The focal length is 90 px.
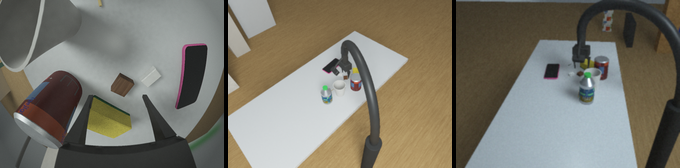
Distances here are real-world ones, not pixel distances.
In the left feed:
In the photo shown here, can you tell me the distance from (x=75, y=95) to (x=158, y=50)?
0.146 metres

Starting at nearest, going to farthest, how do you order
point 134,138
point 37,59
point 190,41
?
point 190,41 < point 37,59 < point 134,138

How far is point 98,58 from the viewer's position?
13.2 centimetres

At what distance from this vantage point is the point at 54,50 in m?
0.124

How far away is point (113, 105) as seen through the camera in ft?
0.596

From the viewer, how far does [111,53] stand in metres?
0.128

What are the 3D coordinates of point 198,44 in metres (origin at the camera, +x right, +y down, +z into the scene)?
(0.158, -0.073, 0.099)

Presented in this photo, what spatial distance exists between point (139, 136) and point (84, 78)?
0.260 m

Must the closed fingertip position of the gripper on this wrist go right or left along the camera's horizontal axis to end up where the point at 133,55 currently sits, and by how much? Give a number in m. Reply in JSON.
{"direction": "right", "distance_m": 0.023}

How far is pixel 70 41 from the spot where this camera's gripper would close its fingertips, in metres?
0.109

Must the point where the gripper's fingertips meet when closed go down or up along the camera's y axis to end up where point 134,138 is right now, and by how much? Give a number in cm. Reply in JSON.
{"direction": "down", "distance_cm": 17.1}

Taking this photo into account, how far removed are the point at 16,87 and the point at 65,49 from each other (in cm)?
195.7

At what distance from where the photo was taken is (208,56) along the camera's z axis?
112mm

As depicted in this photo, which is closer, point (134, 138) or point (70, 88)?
point (70, 88)

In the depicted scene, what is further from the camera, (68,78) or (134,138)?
(134,138)

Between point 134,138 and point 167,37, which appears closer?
point 167,37

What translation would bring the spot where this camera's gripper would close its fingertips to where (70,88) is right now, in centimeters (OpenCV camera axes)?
(-6.8, -0.9, 0.5)

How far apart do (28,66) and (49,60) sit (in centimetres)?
7.1

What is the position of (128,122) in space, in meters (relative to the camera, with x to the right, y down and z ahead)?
(0.034, 0.077, 0.171)

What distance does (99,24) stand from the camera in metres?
0.106

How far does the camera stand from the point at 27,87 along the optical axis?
39.37 inches

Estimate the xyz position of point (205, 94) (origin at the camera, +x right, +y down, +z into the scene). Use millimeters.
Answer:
(281, 31, 167)

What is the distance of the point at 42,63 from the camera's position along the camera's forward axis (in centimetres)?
13.5

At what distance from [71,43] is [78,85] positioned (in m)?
0.070

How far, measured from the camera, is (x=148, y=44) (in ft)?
0.388

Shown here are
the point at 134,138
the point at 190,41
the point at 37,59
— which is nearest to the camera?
the point at 190,41
